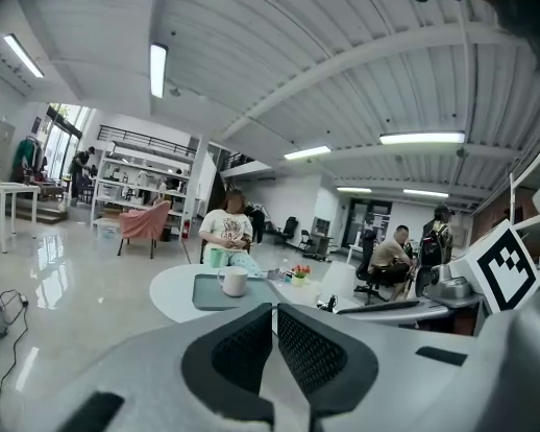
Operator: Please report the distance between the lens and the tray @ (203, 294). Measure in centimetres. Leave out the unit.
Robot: 48
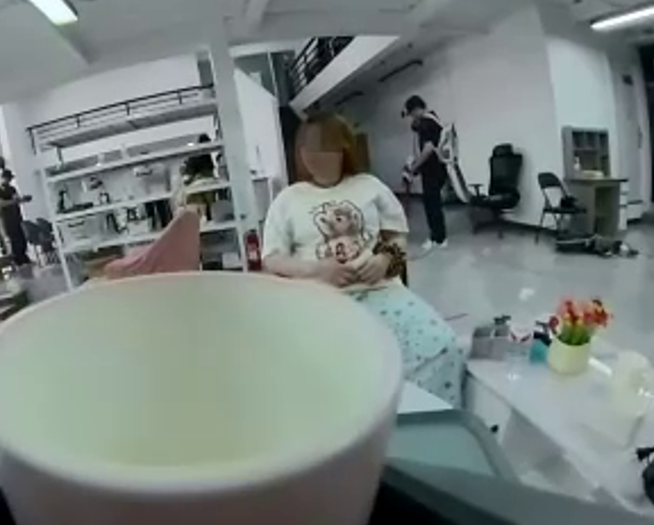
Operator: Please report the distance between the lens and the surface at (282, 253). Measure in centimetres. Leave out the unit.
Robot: 128
